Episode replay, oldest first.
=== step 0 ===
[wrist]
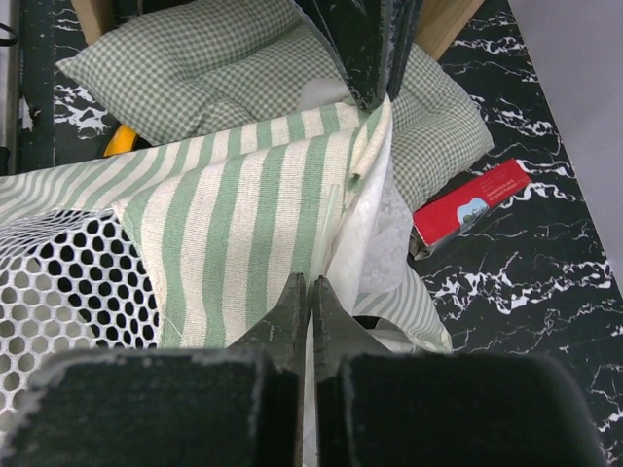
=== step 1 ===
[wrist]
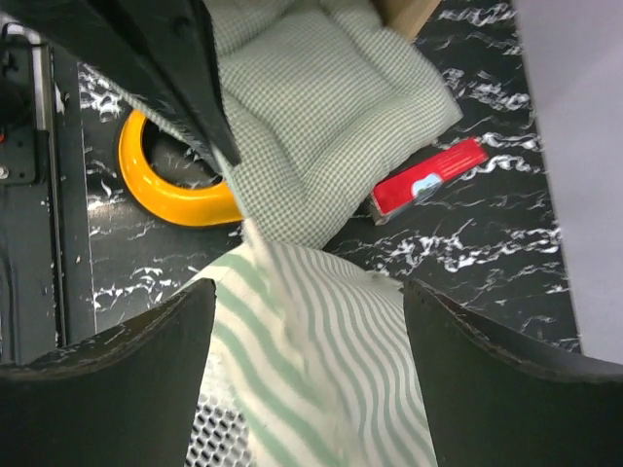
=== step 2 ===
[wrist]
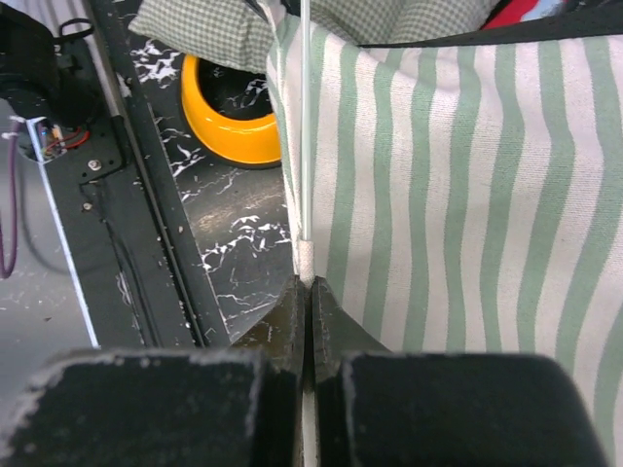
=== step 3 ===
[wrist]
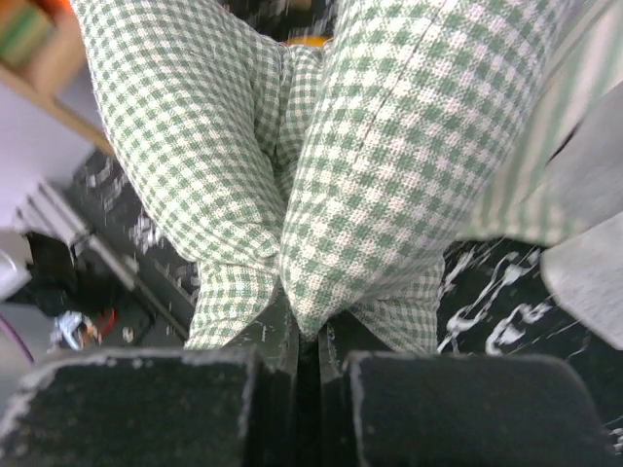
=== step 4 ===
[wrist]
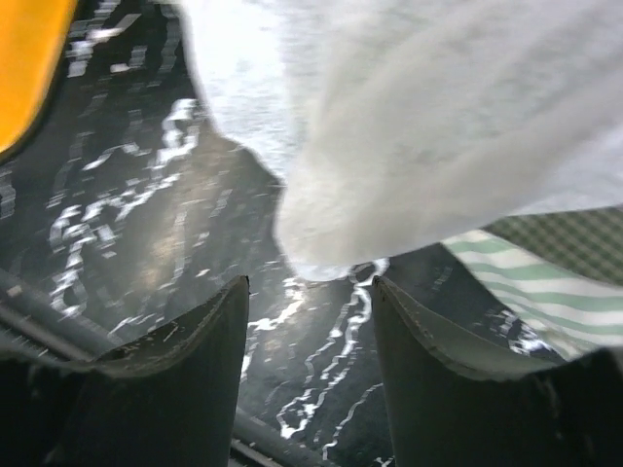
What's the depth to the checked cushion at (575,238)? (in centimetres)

roughly 15.7 cm

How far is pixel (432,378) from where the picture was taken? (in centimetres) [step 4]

roughly 7.7 cm

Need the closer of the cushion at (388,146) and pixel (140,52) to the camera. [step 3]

the cushion at (388,146)

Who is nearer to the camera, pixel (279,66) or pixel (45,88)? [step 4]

pixel (279,66)

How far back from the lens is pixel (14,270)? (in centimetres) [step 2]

roughly 50.0 cm

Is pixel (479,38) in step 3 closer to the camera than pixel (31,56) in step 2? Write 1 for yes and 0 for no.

1

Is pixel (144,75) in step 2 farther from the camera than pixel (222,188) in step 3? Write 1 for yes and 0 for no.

1

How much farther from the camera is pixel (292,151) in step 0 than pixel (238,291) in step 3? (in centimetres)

2.2 cm

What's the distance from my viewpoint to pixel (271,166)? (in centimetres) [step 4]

roughly 27.6 cm

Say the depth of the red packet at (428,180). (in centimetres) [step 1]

roughly 53.6 cm

